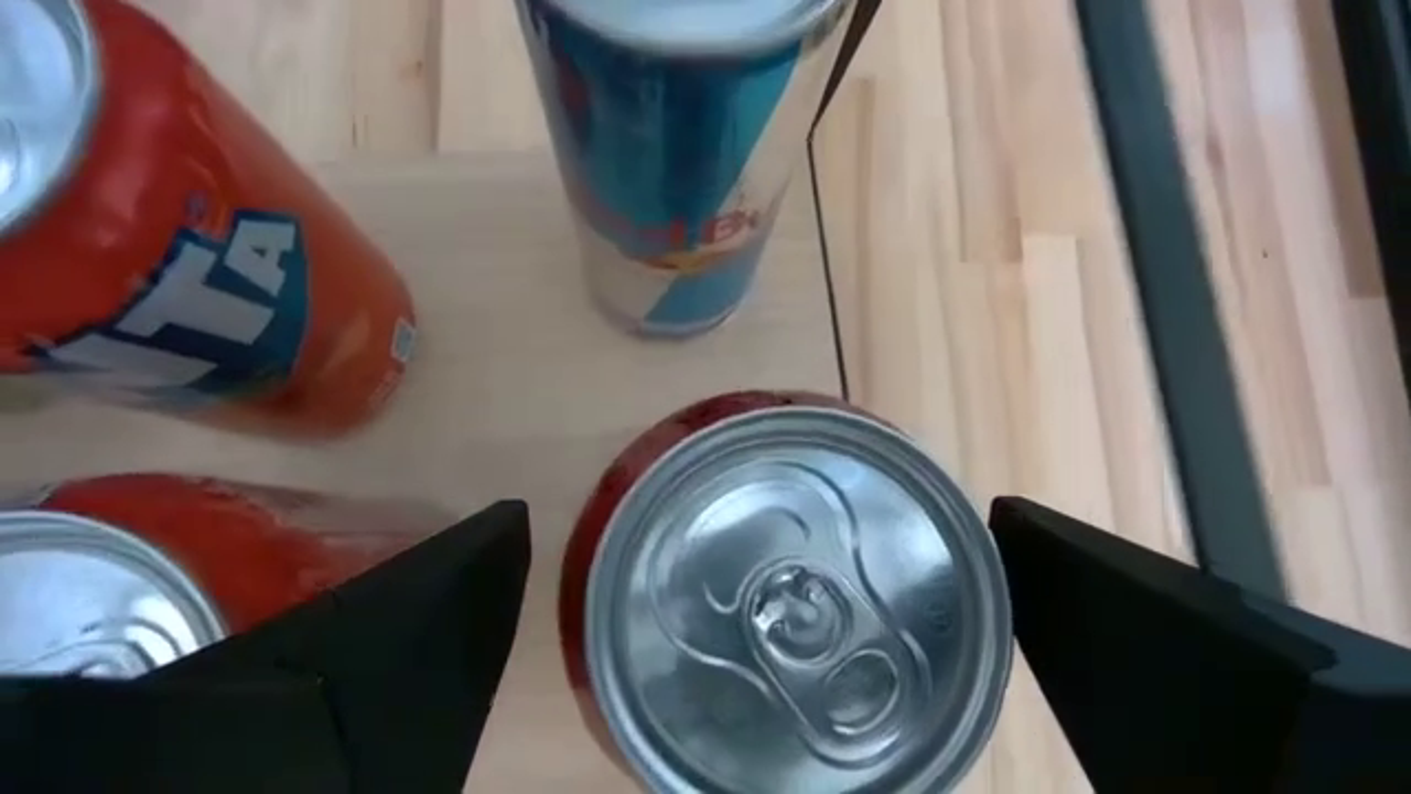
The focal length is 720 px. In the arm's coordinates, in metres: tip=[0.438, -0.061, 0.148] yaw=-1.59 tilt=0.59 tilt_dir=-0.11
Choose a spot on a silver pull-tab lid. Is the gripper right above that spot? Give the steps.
Silver pull-tab lid: at (781, 607)
Going straight down, the gripper lands at: (770, 521)
Gap right in the picture ≈ -0.001 m
Gap up in the picture ≈ -0.012 m
Picture right, in the arm's axes = (cos(yaw), sin(yaw)) = (cos(-1.59), sin(-1.59)) = (-0.019, -1.000)
Picture up, in the arm's axes = (-sin(yaw), cos(yaw)) = (1.000, -0.019)
Move = gap right * picture right + gap up * picture up = -0.001 * (-0.019, -1.000) + (-0.012) * (1.000, -0.019) = (-0.012, 0.001) m
Target = tip + move = (0.438, -0.061) + (-0.012, 0.001) = (0.426, -0.060) m
Length of the move = sqrt((-0.012)^2 + 0.001^2) = 0.012 m
Lined up (within 0.02 m)? 0.012 < 0.02, so yes
